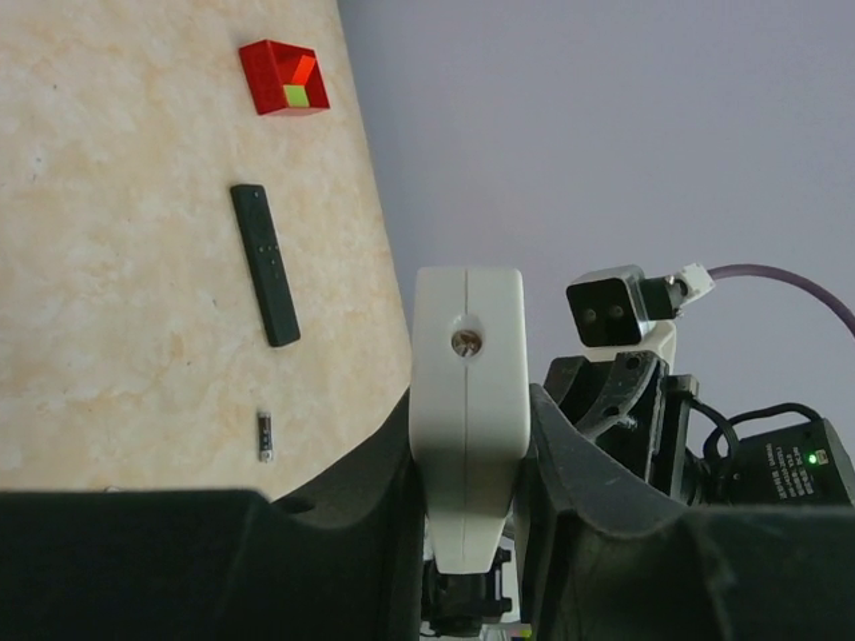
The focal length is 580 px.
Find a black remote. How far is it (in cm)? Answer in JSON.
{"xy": [249, 194], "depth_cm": 52.0}
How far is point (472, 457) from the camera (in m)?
0.098
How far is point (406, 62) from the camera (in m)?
0.832
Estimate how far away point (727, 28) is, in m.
0.718
